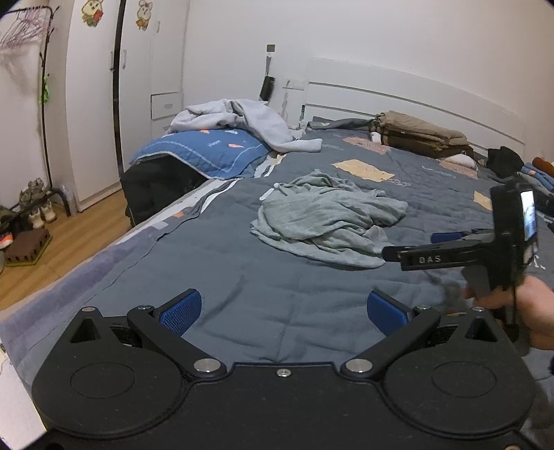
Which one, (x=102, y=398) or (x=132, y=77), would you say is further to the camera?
(x=132, y=77)

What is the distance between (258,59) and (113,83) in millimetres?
1089

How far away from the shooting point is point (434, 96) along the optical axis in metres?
1.376

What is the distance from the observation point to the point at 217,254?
366mm

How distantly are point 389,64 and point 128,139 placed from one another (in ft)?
6.287

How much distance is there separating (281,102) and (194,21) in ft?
3.733

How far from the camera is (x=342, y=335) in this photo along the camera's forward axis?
26.2 centimetres

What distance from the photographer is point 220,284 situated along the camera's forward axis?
313 millimetres

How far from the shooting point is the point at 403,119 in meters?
1.284

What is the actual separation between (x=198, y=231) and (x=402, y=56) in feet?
5.897

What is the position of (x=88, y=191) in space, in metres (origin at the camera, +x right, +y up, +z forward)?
(-1.285, 0.237, 1.328)

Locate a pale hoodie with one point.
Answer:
[239,118]

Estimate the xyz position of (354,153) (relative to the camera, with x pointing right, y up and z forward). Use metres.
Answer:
(0.304, 0.322, 1.057)

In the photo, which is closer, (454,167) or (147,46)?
(454,167)

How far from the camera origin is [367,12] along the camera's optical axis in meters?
1.273

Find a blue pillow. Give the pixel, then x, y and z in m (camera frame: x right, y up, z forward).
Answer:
(208, 152), at (-0.232, 0.230, 0.743)

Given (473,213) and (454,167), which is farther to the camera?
(454,167)

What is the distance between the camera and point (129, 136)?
1.537 m

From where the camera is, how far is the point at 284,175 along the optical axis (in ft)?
2.063
